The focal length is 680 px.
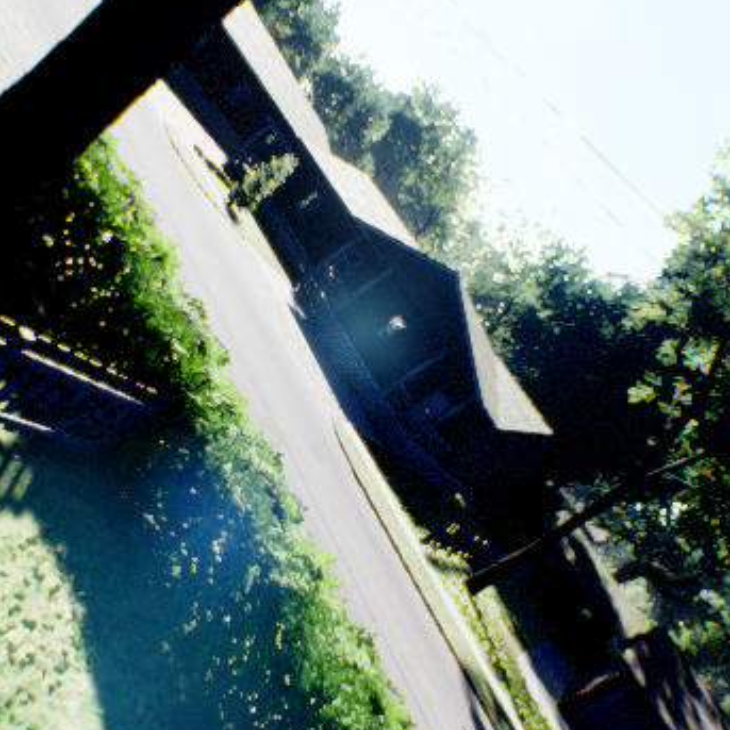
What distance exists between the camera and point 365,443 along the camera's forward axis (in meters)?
25.8

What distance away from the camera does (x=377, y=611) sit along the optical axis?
14458mm

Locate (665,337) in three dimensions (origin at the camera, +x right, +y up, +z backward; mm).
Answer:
(19985, 1619, -48301)

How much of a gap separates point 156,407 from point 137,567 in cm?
182

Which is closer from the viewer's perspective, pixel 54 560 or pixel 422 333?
pixel 54 560

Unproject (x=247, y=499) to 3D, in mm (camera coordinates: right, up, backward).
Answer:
(-1263, -1445, -7071)

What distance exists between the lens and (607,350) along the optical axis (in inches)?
1936

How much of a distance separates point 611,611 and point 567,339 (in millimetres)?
24761

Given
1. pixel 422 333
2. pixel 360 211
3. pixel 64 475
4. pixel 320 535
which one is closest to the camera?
pixel 64 475

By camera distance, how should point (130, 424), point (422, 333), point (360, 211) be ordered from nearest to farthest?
1. point (130, 424)
2. point (422, 333)
3. point (360, 211)

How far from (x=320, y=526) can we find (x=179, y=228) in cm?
1016

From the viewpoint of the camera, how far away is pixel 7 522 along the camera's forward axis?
5.97 m

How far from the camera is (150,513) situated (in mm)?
7544

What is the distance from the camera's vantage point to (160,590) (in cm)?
754

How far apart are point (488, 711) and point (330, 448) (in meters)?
8.24

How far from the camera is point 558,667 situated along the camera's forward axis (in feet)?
125

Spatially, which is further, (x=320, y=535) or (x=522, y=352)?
(x=522, y=352)

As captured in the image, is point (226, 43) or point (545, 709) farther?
point (226, 43)

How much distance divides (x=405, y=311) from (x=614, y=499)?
50.5 ft

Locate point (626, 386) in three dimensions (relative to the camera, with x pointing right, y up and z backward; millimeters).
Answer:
(18134, -1733, -49749)

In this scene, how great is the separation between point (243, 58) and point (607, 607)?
50443 millimetres

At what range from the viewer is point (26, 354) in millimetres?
5913

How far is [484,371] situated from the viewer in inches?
1260
